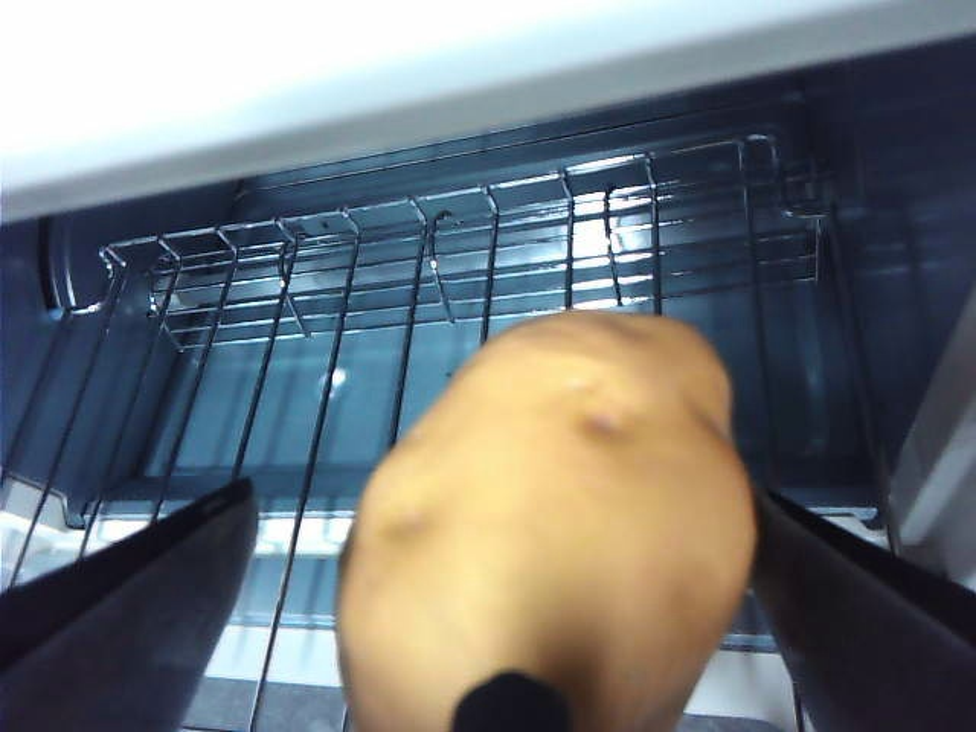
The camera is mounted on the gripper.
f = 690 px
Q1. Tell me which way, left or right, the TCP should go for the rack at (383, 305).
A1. Left, as far as I can tell.

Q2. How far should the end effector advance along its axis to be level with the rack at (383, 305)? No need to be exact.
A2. That'd be 17 centimeters.

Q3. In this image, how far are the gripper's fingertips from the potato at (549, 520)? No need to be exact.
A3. I'd put it at 5 centimeters.

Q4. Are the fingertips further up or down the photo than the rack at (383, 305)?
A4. The fingertips are further down in the photo.

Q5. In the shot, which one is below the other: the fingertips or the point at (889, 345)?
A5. In the shot, the fingertips are below the point at (889, 345).

